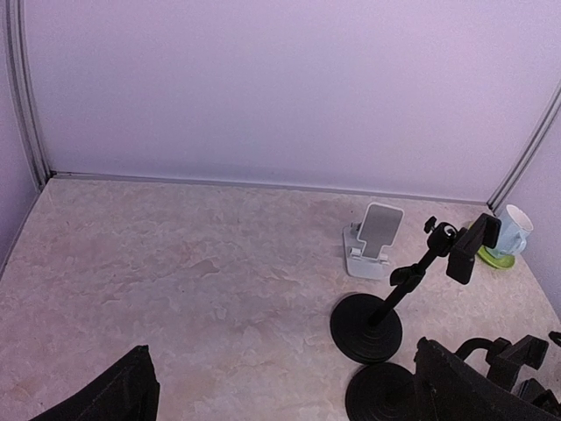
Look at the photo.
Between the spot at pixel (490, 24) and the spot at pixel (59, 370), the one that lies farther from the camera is the spot at pixel (490, 24).
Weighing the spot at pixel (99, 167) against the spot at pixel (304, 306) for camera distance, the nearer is the spot at pixel (304, 306).
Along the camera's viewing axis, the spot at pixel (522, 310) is 50.1 cm out.
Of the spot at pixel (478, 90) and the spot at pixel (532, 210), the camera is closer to the spot at pixel (478, 90).
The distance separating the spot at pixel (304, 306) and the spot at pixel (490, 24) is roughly 63.7 cm.
